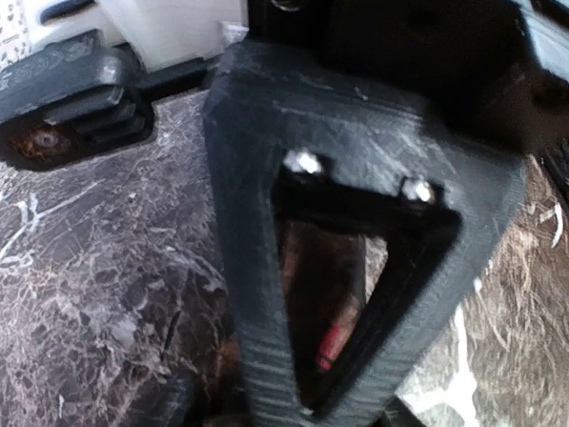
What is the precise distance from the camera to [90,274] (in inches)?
4.88

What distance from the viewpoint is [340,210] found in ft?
0.211

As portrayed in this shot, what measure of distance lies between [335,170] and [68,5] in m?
0.081

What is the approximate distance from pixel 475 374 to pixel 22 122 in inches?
6.92

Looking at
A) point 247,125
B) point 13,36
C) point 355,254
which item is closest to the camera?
point 247,125

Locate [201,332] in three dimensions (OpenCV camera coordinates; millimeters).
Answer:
(-30, 44, 114)

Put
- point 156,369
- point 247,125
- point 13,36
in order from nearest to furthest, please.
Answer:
1. point 247,125
2. point 156,369
3. point 13,36

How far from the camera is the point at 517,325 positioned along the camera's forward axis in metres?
0.122

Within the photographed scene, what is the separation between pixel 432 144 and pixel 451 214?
13mm

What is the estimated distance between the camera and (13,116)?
60mm

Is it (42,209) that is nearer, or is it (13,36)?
(42,209)

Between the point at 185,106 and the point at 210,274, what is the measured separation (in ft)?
0.510

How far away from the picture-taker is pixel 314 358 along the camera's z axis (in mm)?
108

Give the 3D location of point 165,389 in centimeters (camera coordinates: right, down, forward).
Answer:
(-4.0, 6.0, 9.6)

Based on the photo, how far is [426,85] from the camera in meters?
0.053

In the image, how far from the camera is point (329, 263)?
140 mm

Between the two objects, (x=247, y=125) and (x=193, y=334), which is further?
(x=193, y=334)

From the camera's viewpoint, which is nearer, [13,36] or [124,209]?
[124,209]

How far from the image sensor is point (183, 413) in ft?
0.244

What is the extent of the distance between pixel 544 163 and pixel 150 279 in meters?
0.323

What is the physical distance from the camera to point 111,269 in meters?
0.128

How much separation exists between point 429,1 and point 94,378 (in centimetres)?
13.8

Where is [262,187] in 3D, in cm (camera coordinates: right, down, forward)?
(-0.3, -0.4, 5.2)
